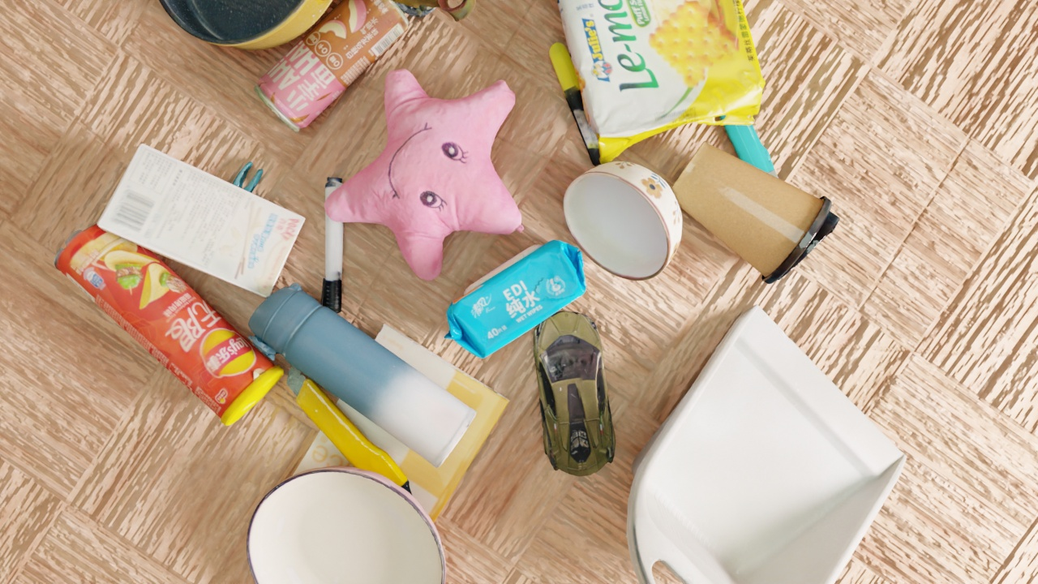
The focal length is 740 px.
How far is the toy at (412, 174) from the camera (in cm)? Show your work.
Edge pixels: (416, 79), (416, 275)
Real size across the line of sight ~ 18.0 cm
Size in pixels = 275 - 79 = 196 px
Depth = focal length * real size / size in pixels = 740 * 18.0 / 196 = 68.0 cm
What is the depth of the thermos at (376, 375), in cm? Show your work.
Edge pixels: (262, 302), (458, 441)
Real size across the line of sight ~ 22.2 cm
Size in pixels = sqrt((458 - 262)**2 + (441 - 302)**2) = 240 px
Depth = focal length * real size / size in pixels = 740 * 22.2 / 240 = 68.5 cm
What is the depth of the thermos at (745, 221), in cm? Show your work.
Edge pixels: (695, 151), (810, 250)
Real size across the line of sight ~ 13.9 cm
Size in pixels = sqrt((810 - 695)**2 + (250 - 151)**2) = 152 px
Depth = focal length * real size / size in pixels = 740 * 13.9 / 152 = 67.7 cm
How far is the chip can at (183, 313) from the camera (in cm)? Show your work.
Edge pixels: (76, 231), (258, 401)
Real size across the line of sight ~ 23.2 cm
Size in pixels = sqrt((258 - 76)**2 + (401 - 231)**2) = 249 px
Depth = focal length * real size / size in pixels = 740 * 23.2 / 249 = 68.9 cm
